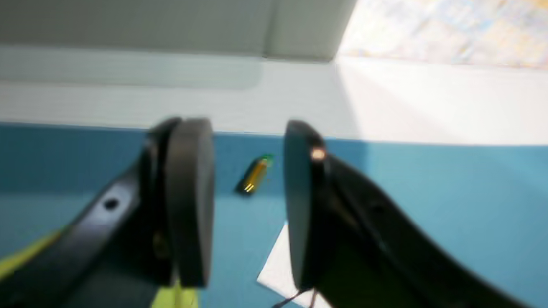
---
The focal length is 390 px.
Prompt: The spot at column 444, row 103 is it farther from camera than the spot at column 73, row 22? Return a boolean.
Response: True

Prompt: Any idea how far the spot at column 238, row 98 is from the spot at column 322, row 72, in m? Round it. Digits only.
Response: 0.13

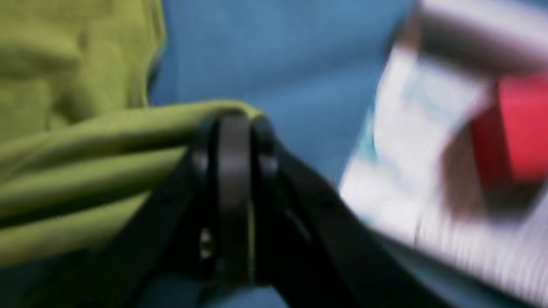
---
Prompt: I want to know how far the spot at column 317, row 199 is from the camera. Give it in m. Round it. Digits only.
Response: 0.08

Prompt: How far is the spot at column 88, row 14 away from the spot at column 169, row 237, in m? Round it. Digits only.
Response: 0.17

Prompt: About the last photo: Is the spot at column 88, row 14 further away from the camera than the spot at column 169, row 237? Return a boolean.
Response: True

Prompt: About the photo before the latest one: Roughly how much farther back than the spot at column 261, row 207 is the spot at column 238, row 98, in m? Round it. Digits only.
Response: 0.09

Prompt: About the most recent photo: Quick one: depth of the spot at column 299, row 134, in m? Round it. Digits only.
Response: 0.18

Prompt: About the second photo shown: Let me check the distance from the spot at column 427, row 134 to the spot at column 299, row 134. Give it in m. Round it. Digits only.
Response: 0.05

